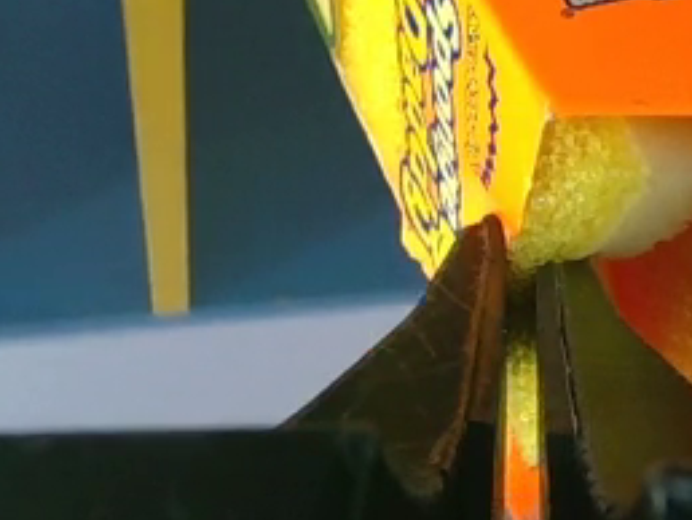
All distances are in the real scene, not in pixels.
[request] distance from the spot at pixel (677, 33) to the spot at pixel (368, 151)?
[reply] about 32.9 cm
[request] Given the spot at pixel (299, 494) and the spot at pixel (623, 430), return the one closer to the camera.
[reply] the spot at pixel (299, 494)
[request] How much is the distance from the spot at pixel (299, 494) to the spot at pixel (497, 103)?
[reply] about 9.0 cm
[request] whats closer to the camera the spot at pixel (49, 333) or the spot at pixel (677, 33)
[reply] the spot at pixel (677, 33)
